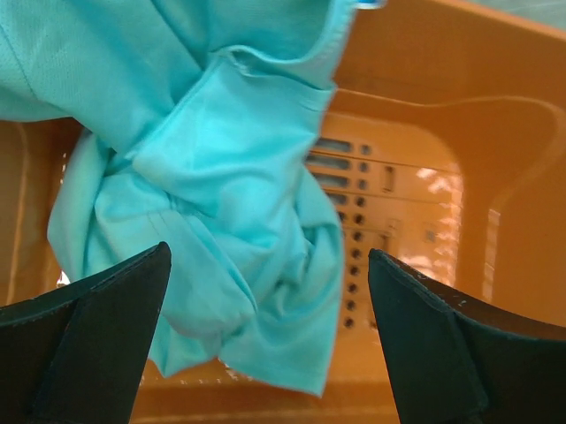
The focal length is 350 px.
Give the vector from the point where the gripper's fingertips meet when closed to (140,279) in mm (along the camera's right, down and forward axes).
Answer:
(-43, 5, -30)

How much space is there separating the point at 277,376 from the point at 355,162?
192 millimetres

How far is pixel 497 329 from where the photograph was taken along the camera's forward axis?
6.7 centimetres

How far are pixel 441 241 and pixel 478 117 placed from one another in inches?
4.64

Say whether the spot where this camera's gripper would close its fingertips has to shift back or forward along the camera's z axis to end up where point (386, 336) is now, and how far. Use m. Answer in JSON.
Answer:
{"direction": "back", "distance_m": 0.025}

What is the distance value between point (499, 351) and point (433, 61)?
206 mm

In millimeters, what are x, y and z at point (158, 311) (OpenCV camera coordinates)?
(-49, 39, 138)

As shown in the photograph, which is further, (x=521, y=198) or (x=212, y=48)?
(x=521, y=198)

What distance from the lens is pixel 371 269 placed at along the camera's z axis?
14.7 centimetres

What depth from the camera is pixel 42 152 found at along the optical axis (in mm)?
235

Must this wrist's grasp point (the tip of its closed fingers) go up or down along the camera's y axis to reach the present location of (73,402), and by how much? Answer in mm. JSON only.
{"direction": "down", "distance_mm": 28}

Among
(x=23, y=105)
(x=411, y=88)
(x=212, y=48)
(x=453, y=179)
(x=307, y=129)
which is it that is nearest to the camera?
(x=23, y=105)

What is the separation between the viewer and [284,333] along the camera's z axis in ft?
0.923

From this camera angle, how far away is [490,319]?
0.250 ft

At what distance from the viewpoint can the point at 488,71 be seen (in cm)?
22.3

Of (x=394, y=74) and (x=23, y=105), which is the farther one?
(x=394, y=74)

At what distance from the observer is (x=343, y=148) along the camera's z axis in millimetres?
310

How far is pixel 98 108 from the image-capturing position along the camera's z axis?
171 millimetres

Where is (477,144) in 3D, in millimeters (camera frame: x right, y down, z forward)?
(169, -61, 298)

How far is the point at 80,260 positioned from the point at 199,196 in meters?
0.095

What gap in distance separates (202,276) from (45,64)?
0.123 meters

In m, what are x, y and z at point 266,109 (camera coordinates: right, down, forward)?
(-0.010, -0.067, 0.220)

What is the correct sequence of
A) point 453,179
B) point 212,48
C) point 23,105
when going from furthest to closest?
1. point 453,179
2. point 212,48
3. point 23,105

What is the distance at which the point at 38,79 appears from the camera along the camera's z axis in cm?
14.1

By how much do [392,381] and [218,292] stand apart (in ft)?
0.351

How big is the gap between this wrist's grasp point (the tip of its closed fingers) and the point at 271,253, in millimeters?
80

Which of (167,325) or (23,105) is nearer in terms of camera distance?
(23,105)
